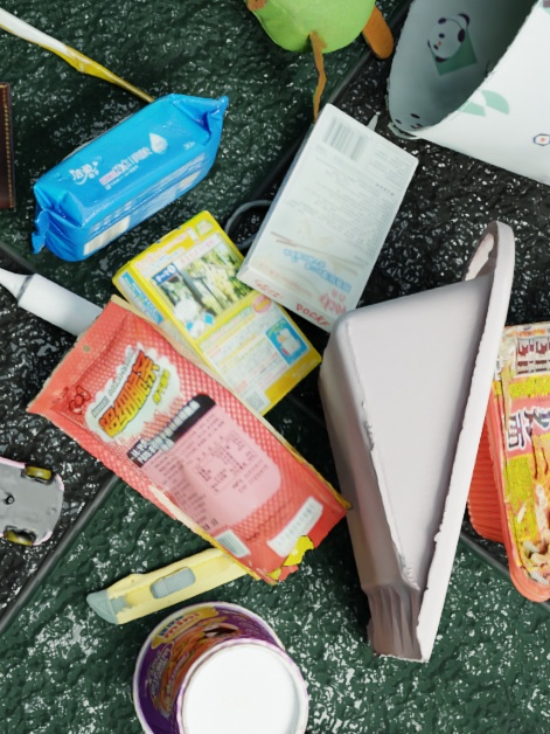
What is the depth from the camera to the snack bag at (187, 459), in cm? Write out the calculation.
Opposite edges: (70, 352), (321, 542)
Physical span across the view ≈ 20.9 cm
Span in the image = sqrt((321 - 70)^2 + (542 - 352)^2) = 315 px
Focal length ≈ 1070 px
Depth = focal length * physical span / span in the image = 1070 * 20.9 / 315 = 71.0 cm
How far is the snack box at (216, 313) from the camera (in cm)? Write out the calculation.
Opposite edges: (155, 241), (278, 401)
Physical span across the view ≈ 14.2 cm
Span in the image = sqrt((278 - 155)^2 + (401 - 241)^2) = 202 px
Depth = focal length * physical span / span in the image = 1070 * 14.2 / 202 = 75.2 cm
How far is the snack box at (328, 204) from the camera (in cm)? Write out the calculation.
Opposite edges: (373, 129), (286, 308)
Physical span across the view ≈ 14.5 cm
Span in the image = sqrt((373 - 286)^2 + (308 - 129)^2) = 199 px
Depth = focal length * physical span / span in the image = 1070 * 14.5 / 199 = 78.0 cm
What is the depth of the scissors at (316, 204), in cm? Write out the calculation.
Opposite edges: (375, 131), (287, 309)
Physical span across the view ≈ 15.0 cm
Span in the image = sqrt((375 - 287)^2 + (309 - 131)^2) = 199 px
Depth = focal length * physical span / span in the image = 1070 * 15.0 / 199 = 80.7 cm
